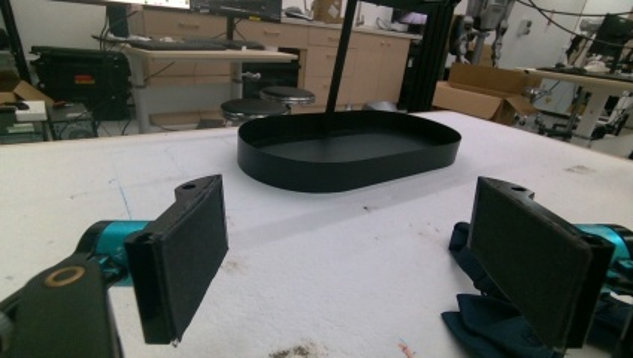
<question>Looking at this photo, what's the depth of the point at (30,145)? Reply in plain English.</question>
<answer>The point at (30,145) lies at roughly 0.330 meters from the camera.</answer>
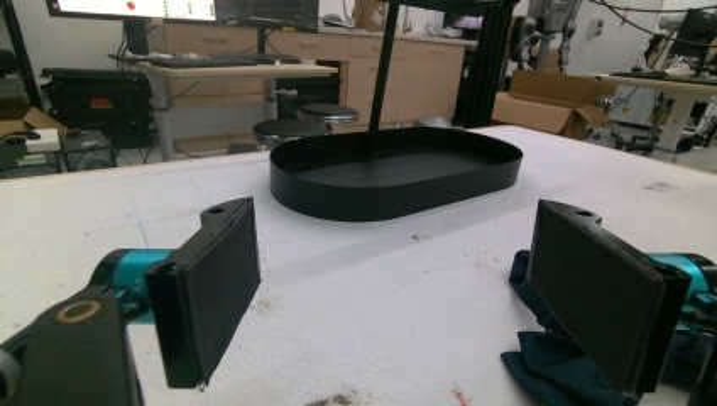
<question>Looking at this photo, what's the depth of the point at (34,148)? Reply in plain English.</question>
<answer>The point at (34,148) lies at roughly 1.260 meters from the camera.</answer>
